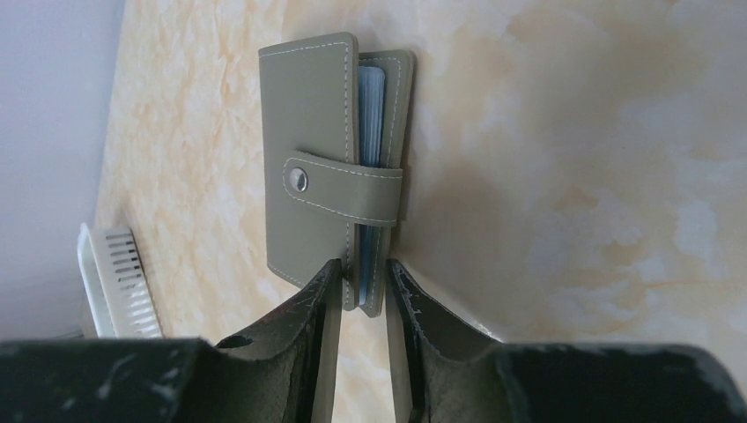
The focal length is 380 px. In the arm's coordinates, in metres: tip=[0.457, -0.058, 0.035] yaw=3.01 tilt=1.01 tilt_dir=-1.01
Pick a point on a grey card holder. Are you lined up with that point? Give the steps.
Grey card holder: at (330, 196)
Going straight down, the gripper lands at: (363, 266)
Offset right in the image ≈ -0.008 m
Offset up in the image ≈ 0.027 m
Image right, in the arm's axes = (cos(yaw), sin(yaw)) = (cos(3.01), sin(3.01)) = (-0.991, 0.131)
Image up, in the arm's axes = (-sin(yaw), cos(yaw)) = (-0.131, -0.991)
Move = offset right × image right + offset up × image up = -0.008 × (-0.991, 0.131) + 0.027 × (-0.131, -0.991) = (0.004, -0.028) m
Target = tip + move = (0.457, -0.058) + (0.004, -0.028) = (0.461, -0.086) m
Distance to move = √(0.004² + (-0.028)²) = 0.028 m
Lined up (within 0.02 m)? 0.028 ≥ 0.02, so no
